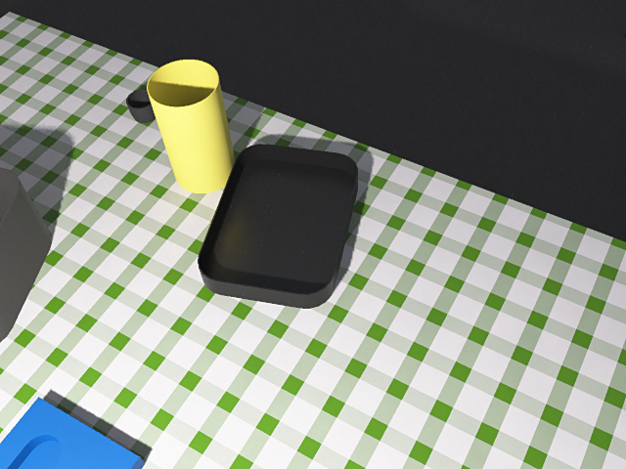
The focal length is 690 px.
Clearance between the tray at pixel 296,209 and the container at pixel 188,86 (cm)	0.5
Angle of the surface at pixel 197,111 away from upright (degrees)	0
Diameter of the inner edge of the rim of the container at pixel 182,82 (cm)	8.0
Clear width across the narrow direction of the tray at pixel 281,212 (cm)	15.4
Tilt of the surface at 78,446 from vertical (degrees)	90
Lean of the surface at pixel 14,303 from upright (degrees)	0
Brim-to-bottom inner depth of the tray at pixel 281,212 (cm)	2.7
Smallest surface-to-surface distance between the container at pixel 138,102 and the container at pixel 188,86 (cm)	8.5
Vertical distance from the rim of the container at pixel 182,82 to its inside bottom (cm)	14.3
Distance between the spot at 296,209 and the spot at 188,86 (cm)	20.0
